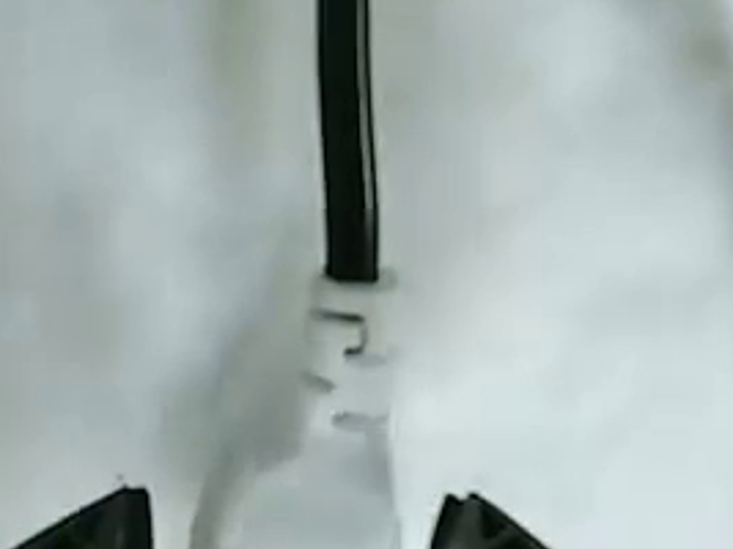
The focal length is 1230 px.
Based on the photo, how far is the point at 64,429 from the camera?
0.133 metres

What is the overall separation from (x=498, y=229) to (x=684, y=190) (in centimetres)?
1.9

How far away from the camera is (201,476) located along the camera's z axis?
13.7 centimetres

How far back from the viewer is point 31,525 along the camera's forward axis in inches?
5.41

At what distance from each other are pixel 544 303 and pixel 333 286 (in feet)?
0.082

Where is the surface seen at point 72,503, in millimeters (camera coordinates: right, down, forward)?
(-33, 26, 137)

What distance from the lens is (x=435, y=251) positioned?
13.1 centimetres

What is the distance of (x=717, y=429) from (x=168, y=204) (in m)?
0.066

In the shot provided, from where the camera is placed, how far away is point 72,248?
0.127m

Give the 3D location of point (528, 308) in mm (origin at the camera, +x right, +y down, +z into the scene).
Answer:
(17, 4, 134)

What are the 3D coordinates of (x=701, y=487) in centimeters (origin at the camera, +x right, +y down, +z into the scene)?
(3.8, 2.4, 14.4)

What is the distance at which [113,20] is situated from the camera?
119mm

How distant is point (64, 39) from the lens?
0.391 feet

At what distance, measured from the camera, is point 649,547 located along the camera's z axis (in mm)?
146

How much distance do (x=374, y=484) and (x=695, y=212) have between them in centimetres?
4.3

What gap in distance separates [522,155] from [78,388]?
2.08 inches

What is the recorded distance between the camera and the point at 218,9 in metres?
0.120

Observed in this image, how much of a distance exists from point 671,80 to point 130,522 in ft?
0.227
